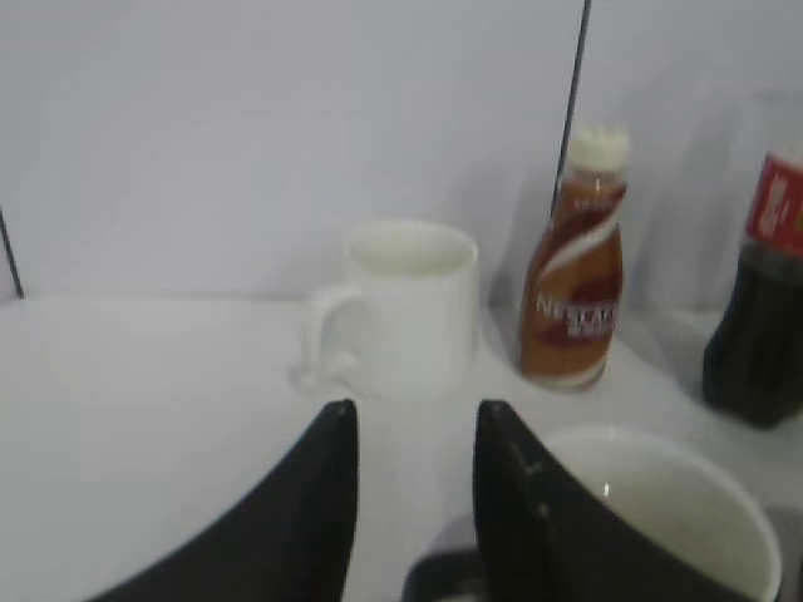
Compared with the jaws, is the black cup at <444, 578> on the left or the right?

Right.

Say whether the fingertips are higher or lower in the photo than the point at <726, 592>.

Higher.

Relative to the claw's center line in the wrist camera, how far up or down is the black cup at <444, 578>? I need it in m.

Down 0.078m.

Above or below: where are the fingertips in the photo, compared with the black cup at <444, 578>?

Above.

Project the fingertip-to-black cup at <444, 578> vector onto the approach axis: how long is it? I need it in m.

Around 0.046m.

